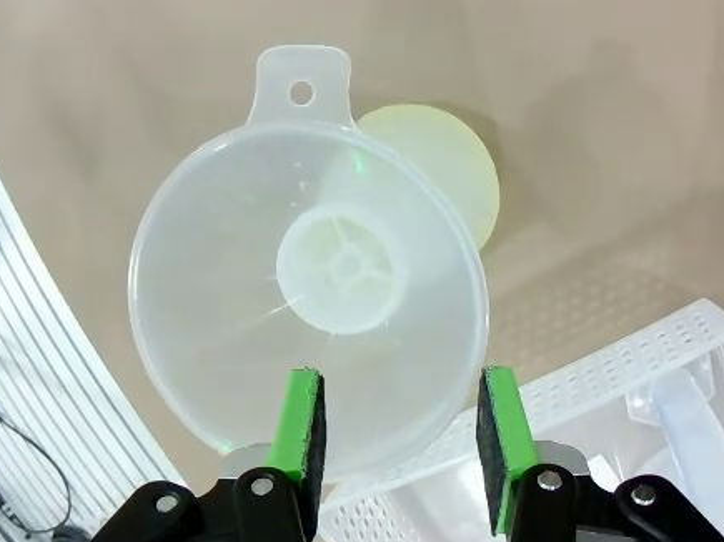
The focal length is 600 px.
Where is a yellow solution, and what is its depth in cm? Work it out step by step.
Position in the image: (455, 163)
Edge pixels: (392, 105), (499, 213)
Apparent span = √((499 - 392)² + (213 - 105)²) = 152 px
Real span ≈ 8.9 cm
Depth = focal length × real span / apparent span = 600 × 8.9 / 152 = 35.1 cm
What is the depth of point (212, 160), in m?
0.156
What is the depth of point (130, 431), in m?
0.647
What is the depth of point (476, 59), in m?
0.335
